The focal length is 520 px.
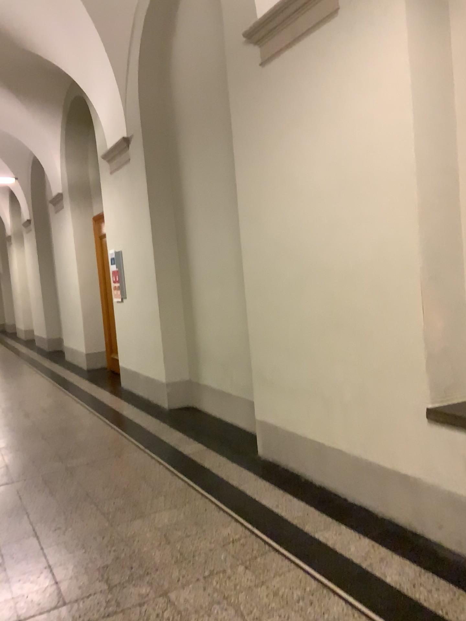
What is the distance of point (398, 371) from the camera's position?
272cm

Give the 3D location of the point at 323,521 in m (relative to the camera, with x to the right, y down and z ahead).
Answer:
(0.51, 1.22, 2.90)

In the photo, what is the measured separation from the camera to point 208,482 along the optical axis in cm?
357

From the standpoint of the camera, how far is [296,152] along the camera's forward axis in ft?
10.6

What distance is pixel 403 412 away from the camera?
2.71 m

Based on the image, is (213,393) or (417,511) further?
(213,393)

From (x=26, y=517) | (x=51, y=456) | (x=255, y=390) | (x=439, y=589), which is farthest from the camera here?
(x=51, y=456)

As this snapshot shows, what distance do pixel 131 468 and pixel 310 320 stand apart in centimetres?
183

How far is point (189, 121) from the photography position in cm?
489

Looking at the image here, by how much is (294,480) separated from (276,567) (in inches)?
40.4

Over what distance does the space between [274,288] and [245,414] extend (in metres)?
1.55

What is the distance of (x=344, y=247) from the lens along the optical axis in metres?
2.96

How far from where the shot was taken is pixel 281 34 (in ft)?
10.6

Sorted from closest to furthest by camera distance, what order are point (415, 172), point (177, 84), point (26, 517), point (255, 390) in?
point (415, 172)
point (26, 517)
point (255, 390)
point (177, 84)

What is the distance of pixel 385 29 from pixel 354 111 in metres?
0.41

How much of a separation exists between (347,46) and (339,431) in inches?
86.9

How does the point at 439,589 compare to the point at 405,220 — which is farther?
the point at 405,220

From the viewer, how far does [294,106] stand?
3.23 meters

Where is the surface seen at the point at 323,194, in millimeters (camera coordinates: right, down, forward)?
(538, -650, 3072)

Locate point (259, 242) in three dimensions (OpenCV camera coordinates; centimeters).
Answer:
(20, -44, 373)

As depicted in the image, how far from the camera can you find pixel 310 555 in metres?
2.57

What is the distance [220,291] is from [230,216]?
690 mm

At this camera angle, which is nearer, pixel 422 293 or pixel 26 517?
pixel 422 293
